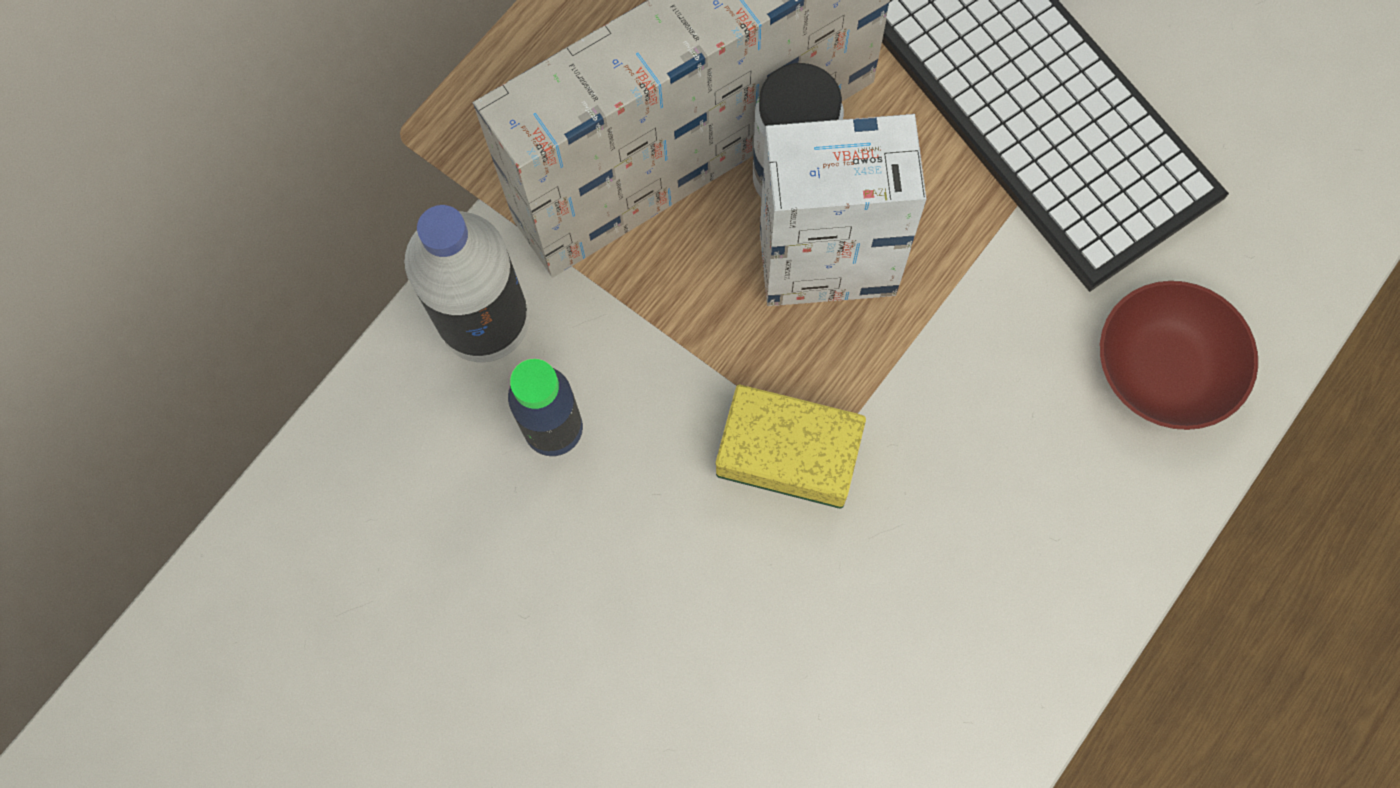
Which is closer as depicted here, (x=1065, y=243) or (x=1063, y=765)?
(x=1063, y=765)

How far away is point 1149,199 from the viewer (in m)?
1.069

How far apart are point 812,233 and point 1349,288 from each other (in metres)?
0.423

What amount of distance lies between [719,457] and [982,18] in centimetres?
40.9

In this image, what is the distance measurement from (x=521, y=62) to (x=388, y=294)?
857mm

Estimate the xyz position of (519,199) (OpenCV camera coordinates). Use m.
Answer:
(-0.123, -0.132, 0.983)

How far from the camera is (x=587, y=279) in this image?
1077mm

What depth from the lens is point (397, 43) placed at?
156.6 cm

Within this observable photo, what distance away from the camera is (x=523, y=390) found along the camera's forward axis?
36.82 inches

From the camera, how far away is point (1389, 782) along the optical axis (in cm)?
181.0

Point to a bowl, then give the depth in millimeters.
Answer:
(1179, 355), 1047 millimeters

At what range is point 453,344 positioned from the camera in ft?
3.387

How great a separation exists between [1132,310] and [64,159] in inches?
34.60

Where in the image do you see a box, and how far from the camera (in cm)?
(655, 110), 94.3 cm

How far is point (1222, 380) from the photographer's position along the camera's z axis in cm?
103.5

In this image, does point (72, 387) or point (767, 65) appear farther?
point (72, 387)

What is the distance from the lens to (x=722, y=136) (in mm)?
1040

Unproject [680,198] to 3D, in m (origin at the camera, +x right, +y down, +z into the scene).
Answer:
(-0.015, -0.147, 1.090)

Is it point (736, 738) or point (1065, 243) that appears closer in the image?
point (736, 738)
